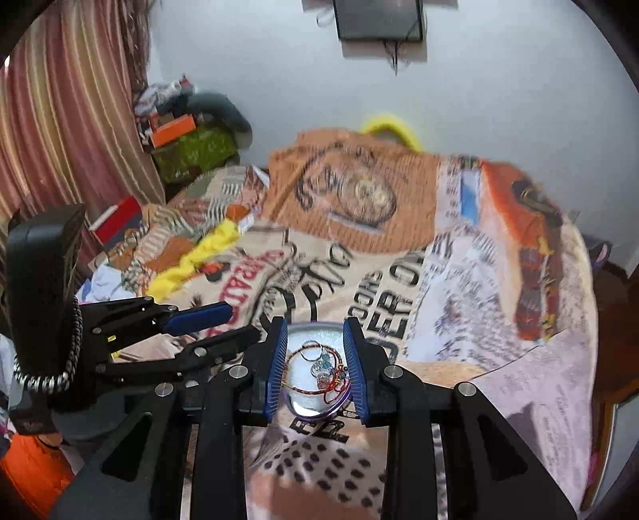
camera depth of the point at (360,149) (m): 0.530
nearer of the point at (184,273) and the point at (427,451): point at (427,451)
depth of the point at (237,149) (m): 1.614
camera-to-point at (288,231) distance (m): 0.480
the point at (133,146) depth value (m): 1.221
the point at (253,125) z-depth (m): 1.414
dist the point at (184,273) to the point at (253,125) (m): 1.369
